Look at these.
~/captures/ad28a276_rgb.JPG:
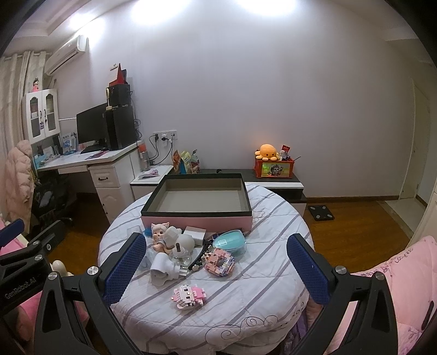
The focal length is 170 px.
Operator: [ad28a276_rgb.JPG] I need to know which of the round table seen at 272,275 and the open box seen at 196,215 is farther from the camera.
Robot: open box
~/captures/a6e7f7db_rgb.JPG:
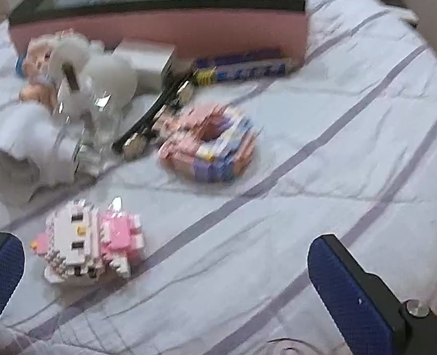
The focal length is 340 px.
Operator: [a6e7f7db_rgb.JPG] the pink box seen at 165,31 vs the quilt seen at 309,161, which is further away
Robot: pink box
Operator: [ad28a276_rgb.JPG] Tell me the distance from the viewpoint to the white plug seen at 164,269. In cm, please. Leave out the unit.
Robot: 26.3
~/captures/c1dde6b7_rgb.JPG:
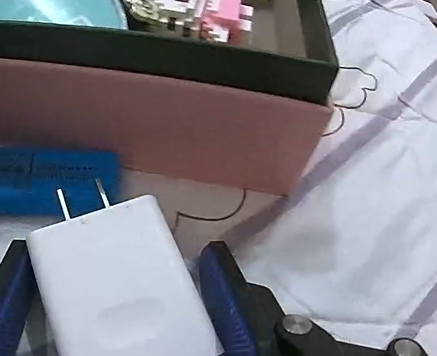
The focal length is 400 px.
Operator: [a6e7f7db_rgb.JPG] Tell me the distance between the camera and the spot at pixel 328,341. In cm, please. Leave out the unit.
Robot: 14.5
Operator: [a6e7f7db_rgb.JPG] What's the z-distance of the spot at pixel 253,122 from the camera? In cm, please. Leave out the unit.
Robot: 23.3
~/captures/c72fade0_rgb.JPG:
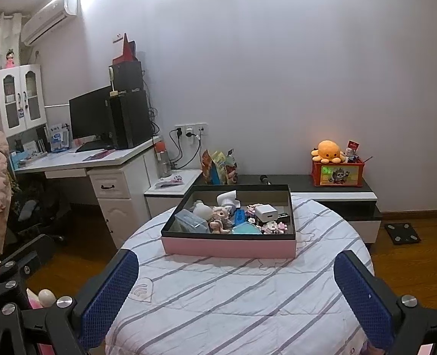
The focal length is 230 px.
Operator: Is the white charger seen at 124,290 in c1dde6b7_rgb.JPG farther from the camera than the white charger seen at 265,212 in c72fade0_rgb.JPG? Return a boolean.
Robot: False
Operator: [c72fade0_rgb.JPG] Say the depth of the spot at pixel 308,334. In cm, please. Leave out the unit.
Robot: 26.5
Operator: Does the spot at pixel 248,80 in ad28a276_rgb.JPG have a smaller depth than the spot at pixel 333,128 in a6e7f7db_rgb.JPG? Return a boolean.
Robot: False
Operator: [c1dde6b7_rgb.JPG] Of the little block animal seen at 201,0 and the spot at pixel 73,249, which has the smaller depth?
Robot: spot at pixel 73,249
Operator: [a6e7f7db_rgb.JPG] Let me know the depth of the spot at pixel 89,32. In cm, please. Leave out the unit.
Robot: 26.7
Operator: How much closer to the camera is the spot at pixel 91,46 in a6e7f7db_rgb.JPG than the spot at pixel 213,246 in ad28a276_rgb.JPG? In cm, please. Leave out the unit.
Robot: 10.9
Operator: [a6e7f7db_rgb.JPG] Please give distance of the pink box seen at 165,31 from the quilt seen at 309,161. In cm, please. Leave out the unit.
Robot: 16.0
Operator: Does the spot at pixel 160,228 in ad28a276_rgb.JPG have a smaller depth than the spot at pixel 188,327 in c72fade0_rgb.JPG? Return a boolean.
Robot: False
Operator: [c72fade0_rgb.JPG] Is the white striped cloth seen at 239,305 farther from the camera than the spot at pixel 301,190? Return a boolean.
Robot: False
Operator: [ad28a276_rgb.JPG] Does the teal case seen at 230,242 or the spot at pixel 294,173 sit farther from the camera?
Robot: spot at pixel 294,173
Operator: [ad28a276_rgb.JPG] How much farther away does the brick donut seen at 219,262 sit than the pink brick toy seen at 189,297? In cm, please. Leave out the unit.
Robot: 6.6
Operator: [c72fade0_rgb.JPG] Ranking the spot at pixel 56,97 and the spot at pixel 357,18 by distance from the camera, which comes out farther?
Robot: spot at pixel 56,97
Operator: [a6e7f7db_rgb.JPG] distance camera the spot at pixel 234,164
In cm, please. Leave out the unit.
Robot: 19.6
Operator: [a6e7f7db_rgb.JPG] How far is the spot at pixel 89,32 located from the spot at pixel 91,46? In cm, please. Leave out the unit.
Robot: 5.2
